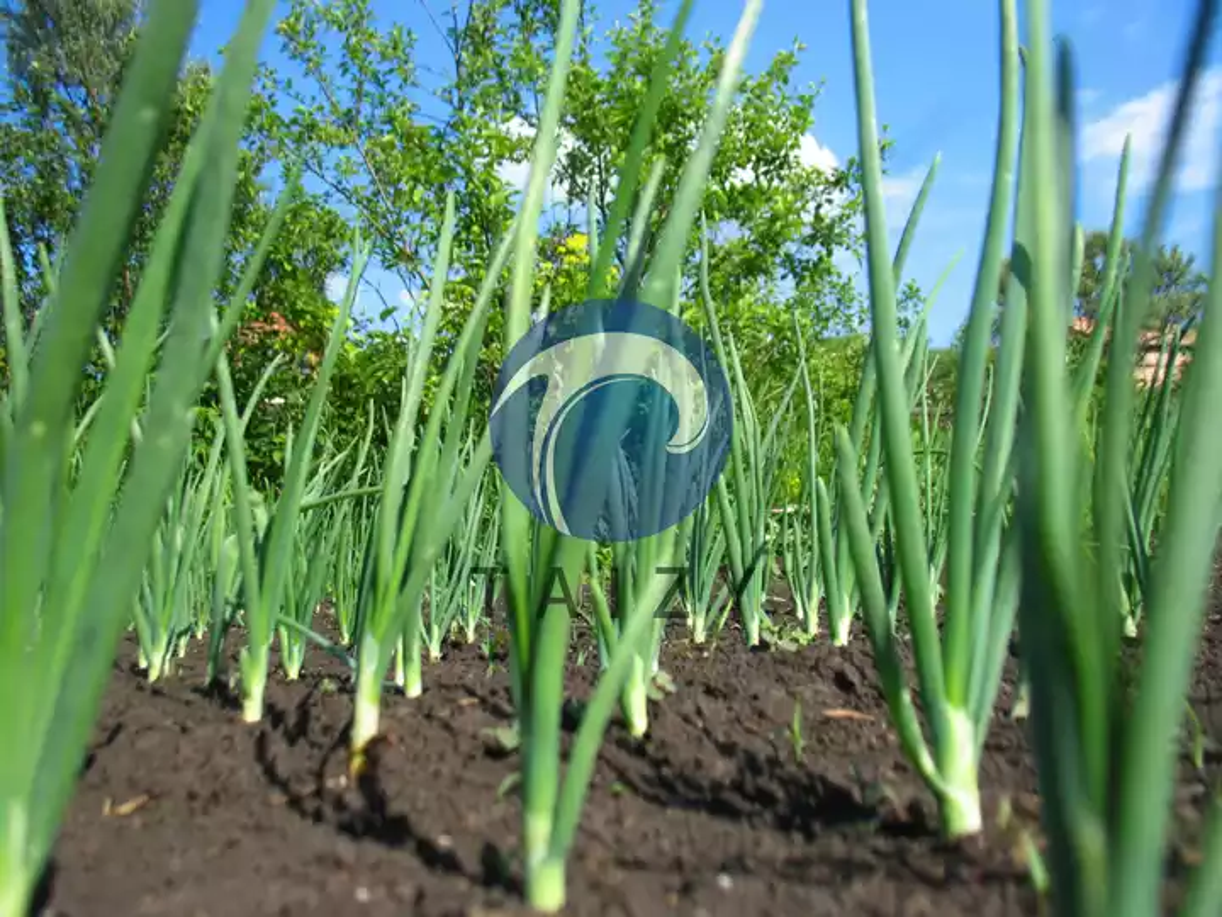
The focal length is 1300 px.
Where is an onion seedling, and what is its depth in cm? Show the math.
Position in the image: (418, 489)
Edges: (357, 765), (454, 199)
Apparent size = √((454 − 357)² + (765 − 199)²) = 574 px
Physical size ≈ 28.0 cm
Distance = focal length × physical size ÷ apparent size = 1300 × 28.0 ÷ 574 = 63.4 cm
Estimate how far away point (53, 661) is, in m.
0.43
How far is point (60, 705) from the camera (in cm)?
42.3
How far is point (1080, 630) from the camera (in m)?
0.36
